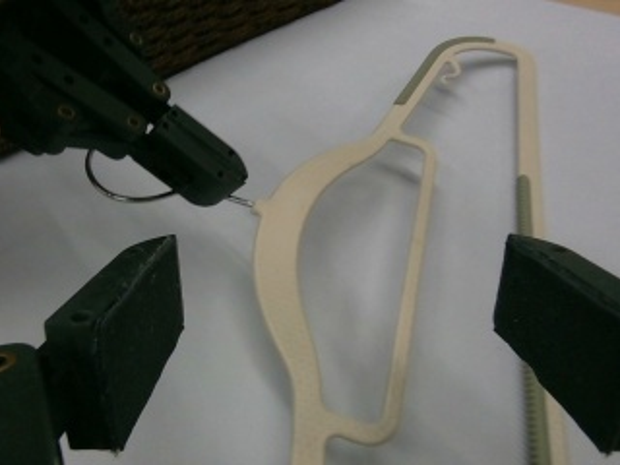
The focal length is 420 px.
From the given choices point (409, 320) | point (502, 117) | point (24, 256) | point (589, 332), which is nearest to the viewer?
point (589, 332)

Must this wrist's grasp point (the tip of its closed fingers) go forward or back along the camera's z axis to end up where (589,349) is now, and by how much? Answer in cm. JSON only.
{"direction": "back", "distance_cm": 3.8}

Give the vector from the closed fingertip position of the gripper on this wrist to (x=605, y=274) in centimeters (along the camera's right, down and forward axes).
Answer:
(4.9, 0.1, -3.3)

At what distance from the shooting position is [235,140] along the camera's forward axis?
0.277 meters

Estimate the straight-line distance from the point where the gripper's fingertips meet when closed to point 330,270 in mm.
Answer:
89

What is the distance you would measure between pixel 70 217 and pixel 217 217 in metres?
0.091

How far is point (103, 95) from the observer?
0.472 feet

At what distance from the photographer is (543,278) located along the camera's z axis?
8.5cm

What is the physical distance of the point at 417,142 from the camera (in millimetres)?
249

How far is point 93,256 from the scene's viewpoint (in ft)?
0.728

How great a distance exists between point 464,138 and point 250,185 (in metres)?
0.131

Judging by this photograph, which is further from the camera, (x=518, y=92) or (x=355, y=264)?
(x=518, y=92)

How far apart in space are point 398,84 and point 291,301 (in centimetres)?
19.8

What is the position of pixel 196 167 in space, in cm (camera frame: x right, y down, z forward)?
(-4.3, -2.5, 16.0)

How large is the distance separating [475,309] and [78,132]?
168 mm

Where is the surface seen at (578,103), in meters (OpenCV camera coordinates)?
(0.168, -0.081, 0.266)

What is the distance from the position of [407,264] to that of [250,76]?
21.1 centimetres

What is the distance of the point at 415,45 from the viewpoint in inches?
13.26

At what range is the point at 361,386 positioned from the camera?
0.537ft

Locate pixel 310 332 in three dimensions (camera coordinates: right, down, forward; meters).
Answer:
(0.000, 0.043, 0.180)

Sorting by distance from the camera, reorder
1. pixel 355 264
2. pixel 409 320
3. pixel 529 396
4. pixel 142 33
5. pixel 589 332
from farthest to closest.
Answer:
pixel 142 33 > pixel 355 264 > pixel 409 320 > pixel 529 396 > pixel 589 332

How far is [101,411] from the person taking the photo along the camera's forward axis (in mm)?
65

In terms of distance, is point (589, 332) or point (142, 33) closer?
point (589, 332)

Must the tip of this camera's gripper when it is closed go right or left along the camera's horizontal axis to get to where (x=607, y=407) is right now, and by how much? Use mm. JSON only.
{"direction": "right", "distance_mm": 44}

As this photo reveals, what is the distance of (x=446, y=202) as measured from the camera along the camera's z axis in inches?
8.77

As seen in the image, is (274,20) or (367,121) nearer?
(367,121)
